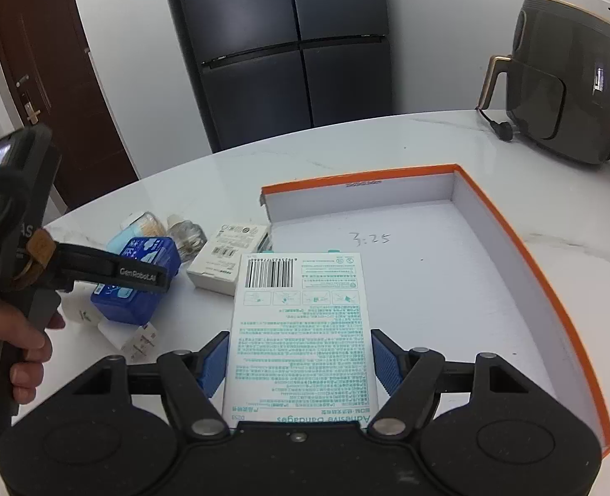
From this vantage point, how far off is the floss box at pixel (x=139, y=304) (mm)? ~235 mm
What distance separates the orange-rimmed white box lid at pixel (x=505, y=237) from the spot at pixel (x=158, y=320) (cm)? ~34.0 cm
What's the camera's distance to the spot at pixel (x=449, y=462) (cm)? ~4.2 cm
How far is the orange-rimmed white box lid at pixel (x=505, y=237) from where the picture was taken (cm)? ~24.6 cm
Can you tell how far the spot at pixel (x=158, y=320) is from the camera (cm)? ~27.5 cm
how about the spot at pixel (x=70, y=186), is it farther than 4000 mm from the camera No
